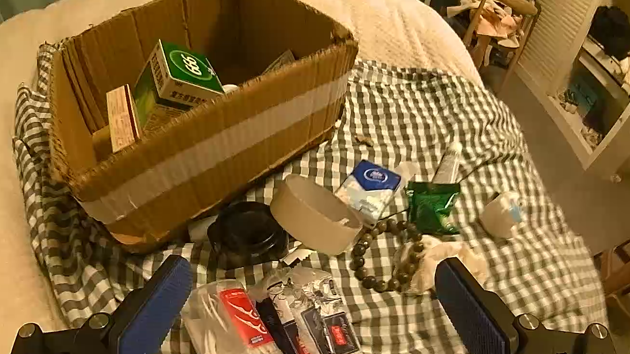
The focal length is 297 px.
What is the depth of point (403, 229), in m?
0.31
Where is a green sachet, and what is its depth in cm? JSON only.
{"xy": [432, 206], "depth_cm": 30.0}
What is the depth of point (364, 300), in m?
0.26
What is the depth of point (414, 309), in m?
0.26
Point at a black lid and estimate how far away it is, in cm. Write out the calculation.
Pixel: (247, 235)
Opposite edges: (240, 201), (255, 264)
Apparent size = sqrt((255 - 240)^2 + (264 - 201)^2) = 65 px
Real size: about 6.1 cm
Depth = focal length * real size / apparent size = 297 * 6.1 / 65 = 27.9 cm
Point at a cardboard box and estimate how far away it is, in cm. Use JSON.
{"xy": [208, 143], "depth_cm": 20.4}
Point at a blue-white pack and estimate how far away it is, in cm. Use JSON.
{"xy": [369, 189], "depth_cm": 30.8}
